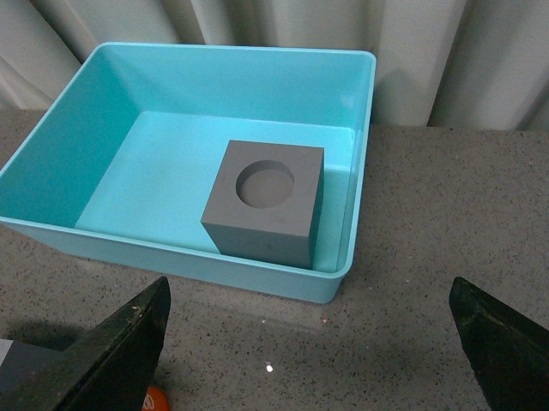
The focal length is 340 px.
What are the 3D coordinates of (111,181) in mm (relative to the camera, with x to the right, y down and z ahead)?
(-204, -36, 422)

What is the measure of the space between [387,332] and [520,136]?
281 mm

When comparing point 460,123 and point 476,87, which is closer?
point 476,87

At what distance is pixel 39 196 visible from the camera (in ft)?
1.139

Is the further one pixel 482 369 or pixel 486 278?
pixel 486 278

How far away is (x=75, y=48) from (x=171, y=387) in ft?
1.405

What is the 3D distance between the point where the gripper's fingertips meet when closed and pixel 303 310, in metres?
0.226

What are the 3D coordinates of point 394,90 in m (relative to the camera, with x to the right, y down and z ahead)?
(0.137, -0.137, 0.390)

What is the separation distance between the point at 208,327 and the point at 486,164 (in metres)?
0.341

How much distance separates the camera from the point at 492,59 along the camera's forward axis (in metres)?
0.351

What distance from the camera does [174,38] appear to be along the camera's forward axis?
0.390 meters

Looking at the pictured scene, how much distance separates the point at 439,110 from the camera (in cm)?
42.3

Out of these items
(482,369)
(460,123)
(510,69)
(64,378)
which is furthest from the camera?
(460,123)

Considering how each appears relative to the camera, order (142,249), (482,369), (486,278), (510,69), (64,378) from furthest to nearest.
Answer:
1. (510,69)
2. (486,278)
3. (142,249)
4. (482,369)
5. (64,378)

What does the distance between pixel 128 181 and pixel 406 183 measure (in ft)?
1.073

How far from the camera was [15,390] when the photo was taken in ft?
0.195

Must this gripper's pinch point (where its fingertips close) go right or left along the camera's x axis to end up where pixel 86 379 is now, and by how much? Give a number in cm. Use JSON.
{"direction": "left", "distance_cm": 4.2}

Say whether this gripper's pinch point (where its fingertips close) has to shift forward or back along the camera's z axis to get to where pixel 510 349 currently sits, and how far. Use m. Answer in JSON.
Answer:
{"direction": "back", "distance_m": 0.023}

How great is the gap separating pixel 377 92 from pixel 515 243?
8.63 inches

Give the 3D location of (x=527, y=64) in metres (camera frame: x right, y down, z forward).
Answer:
(0.248, -0.143, 0.332)

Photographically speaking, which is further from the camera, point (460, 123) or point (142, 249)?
point (460, 123)

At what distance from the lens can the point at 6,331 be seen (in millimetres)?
337

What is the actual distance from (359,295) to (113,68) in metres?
0.395

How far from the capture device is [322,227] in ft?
1.161

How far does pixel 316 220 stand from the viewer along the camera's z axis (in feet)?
1.060

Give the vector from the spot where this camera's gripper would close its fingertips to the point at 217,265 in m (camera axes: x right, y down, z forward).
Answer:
(-0.052, 0.020, 0.159)

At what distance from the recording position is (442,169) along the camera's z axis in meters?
0.378
